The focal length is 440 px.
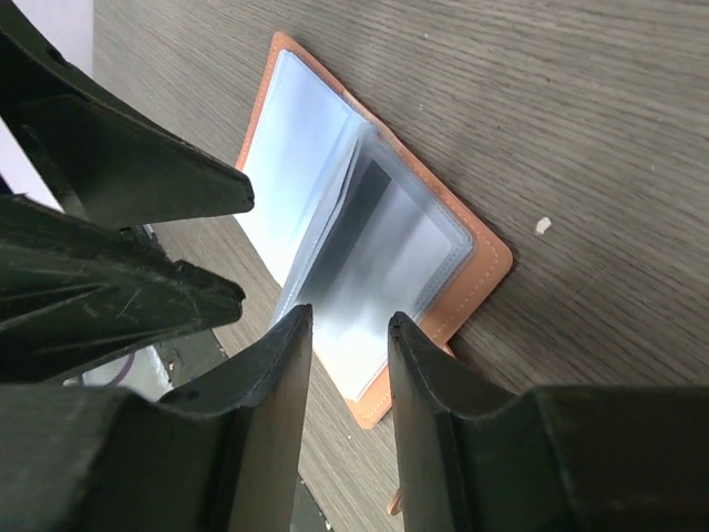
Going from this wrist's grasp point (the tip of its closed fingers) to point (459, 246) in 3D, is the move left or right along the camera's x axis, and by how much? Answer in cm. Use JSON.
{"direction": "right", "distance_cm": 3.7}

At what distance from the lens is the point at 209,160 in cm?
16.9

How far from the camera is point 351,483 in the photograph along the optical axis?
0.679 ft

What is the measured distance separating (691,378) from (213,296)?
12.4 cm

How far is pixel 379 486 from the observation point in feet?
0.627

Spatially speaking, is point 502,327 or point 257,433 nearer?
point 257,433

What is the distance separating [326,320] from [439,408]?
13.9 cm

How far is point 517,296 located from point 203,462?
10.5cm

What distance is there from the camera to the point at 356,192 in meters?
0.177

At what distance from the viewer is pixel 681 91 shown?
97 mm

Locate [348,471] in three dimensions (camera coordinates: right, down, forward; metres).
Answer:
(-0.004, 0.099, 0.208)

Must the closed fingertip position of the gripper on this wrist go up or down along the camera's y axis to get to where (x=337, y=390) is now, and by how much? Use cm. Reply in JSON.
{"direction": "down", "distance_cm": 4.2}

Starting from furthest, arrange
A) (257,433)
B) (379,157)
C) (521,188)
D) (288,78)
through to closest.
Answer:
(288,78)
(379,157)
(521,188)
(257,433)

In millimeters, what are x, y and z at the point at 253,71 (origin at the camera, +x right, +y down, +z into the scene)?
(-57, -107, 237)

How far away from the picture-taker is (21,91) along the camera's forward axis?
0.141 m

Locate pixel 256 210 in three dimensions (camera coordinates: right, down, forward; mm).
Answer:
(-54, -30, 236)

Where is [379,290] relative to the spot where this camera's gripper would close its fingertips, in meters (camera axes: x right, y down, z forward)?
(0.012, -0.008, 0.024)

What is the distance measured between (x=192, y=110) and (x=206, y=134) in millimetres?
31

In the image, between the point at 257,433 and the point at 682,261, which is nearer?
the point at 257,433

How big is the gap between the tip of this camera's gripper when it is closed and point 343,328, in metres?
0.045

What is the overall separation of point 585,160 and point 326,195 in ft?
0.340

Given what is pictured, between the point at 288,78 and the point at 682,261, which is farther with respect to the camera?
the point at 288,78

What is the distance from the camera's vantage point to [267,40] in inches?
8.81

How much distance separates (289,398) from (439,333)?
6.5cm

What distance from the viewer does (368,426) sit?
0.626ft

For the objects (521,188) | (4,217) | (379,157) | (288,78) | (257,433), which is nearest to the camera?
(257,433)

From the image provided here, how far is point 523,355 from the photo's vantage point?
0.436 ft
